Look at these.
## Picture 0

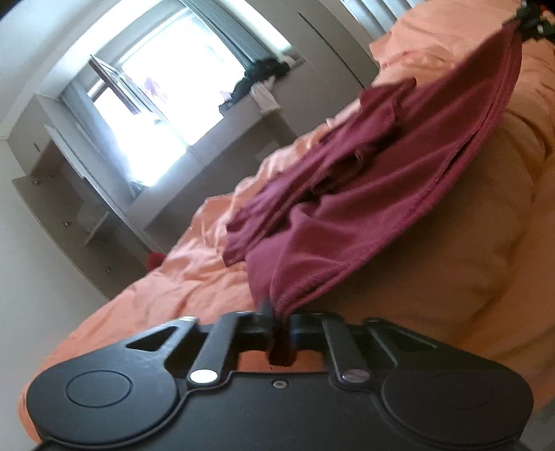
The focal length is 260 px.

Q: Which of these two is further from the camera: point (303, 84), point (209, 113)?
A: Point (209, 113)
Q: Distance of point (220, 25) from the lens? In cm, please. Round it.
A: 171 cm
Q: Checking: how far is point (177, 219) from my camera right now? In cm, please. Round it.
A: 223 cm
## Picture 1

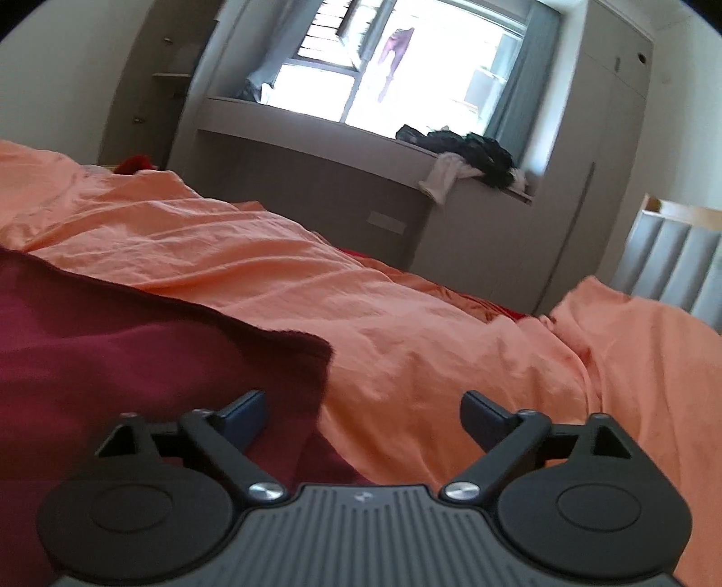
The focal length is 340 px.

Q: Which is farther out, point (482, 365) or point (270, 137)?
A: Point (270, 137)
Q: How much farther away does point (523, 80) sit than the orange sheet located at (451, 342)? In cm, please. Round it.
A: 128 cm
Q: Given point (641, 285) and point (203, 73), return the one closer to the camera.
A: Point (641, 285)
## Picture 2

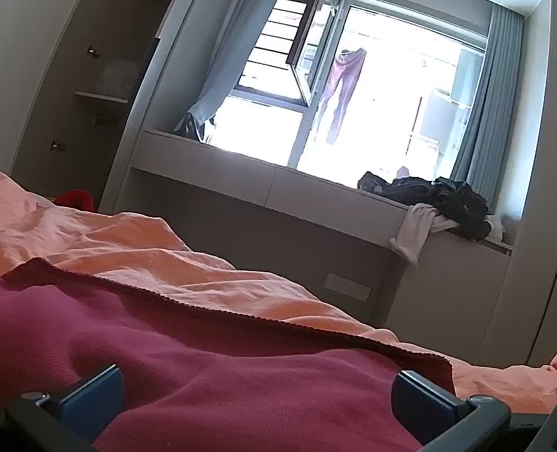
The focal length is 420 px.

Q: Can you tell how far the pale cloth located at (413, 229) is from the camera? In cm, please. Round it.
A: 161 cm
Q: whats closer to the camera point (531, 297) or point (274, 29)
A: Point (531, 297)
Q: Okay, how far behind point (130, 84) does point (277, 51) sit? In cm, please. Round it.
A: 41 cm
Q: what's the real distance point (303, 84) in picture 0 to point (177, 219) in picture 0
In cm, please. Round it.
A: 158 cm
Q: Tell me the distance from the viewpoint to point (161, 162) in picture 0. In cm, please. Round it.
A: 222 cm
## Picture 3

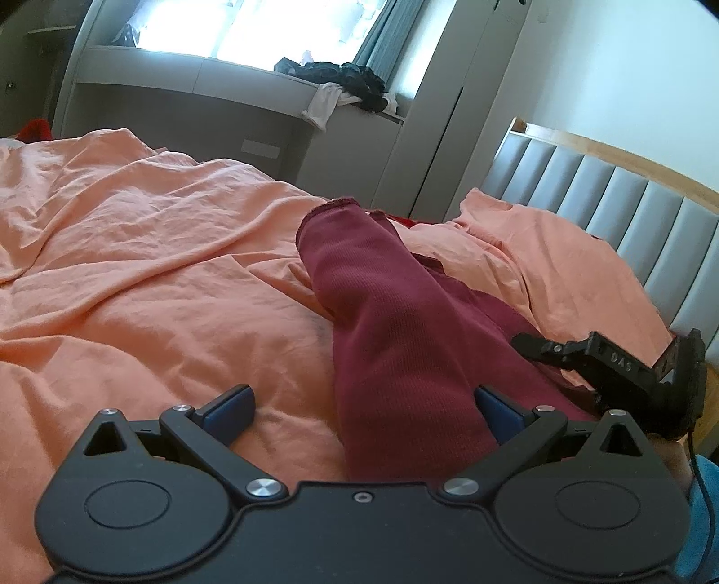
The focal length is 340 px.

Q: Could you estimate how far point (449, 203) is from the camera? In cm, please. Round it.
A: 200 cm
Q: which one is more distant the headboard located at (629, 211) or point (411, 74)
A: Point (411, 74)
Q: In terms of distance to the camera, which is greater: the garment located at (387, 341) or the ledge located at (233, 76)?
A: The ledge
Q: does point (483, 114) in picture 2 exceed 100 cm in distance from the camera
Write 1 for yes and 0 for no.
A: 1
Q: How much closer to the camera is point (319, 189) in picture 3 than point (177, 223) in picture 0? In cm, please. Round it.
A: 60 cm
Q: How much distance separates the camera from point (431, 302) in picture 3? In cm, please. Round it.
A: 15 cm
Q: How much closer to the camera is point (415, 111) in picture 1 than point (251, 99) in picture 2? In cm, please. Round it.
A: 41 cm
